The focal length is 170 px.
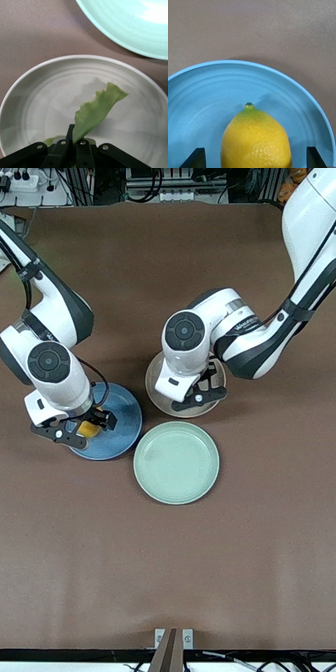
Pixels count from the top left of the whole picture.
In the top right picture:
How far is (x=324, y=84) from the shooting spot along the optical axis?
169 millimetres

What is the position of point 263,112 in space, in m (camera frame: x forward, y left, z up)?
(0.144, -0.010, -0.024)

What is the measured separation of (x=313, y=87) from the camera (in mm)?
170

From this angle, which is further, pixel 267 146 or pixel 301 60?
pixel 301 60

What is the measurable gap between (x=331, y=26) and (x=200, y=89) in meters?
0.138

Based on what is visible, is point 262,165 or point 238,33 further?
point 238,33

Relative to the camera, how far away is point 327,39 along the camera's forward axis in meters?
0.162

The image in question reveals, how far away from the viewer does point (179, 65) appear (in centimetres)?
17.4

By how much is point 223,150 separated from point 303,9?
0.470ft

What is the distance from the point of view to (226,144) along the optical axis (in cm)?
13.0

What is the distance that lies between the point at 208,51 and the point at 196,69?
1.13 inches

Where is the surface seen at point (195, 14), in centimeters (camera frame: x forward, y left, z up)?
(16.7, 5.2, 6.6)

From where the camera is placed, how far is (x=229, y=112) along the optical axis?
16.7 centimetres

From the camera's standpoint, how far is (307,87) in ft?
0.557

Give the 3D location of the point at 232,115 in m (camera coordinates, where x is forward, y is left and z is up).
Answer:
(0.168, 0.018, -0.030)

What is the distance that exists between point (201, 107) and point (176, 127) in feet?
0.103

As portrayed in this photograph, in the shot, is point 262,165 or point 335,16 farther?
point 335,16

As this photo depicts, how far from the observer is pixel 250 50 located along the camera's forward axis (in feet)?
0.552

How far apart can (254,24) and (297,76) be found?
6.5 centimetres

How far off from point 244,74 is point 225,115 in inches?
1.81

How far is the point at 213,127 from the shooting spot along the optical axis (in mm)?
171
